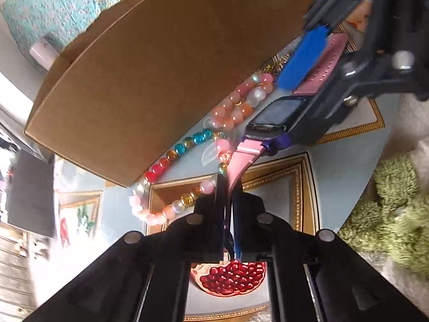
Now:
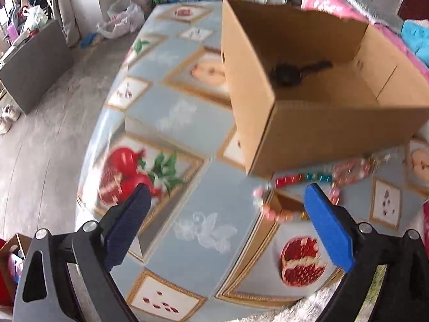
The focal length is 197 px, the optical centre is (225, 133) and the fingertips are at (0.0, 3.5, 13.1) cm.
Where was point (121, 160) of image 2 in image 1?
[63, 229]
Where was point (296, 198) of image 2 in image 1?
[178, 183]
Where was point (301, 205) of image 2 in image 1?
[186, 187]
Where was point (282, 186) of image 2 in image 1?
[158, 179]
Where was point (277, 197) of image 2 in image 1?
[157, 194]
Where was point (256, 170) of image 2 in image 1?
[127, 178]
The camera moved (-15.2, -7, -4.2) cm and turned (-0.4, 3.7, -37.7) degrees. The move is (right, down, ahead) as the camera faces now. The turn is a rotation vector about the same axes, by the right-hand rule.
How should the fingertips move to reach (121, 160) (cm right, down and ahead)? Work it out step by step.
Match in image 1: (63, 229)
Lens distortion: too large to triangulate
Depth by eye ≈ 21.3 cm
Right of the camera ≈ -12.6 cm
Down from the camera ≈ 3.3 cm
From the fingertips = (right, down, depth) - fingertips = (-12.6, 3.3, 21.3) - (0.0, 3.5, 13.1) = (-12.6, -0.2, 8.2) cm
If I closed now, would that point be between the fingertips? no
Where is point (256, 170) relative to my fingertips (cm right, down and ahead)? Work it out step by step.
Match in image 1: (127, 178)
Lens distortion: too large to triangulate
Depth by eye ≈ 20.4 cm
Right of the camera = (x - centre x) * depth / focal length = (256 - 225) * 20.4 / 197 = 3.2 cm
Down from the camera = (y - centre y) * depth / focal length = (170 - 133) * 20.4 / 197 = 3.8 cm
From the fingertips = (right, down, depth) - fingertips = (3.2, 3.8, 20.4) - (0.0, 3.5, 13.1) = (3.2, 0.3, 7.3) cm
If I closed now, would that point be between the fingertips? no
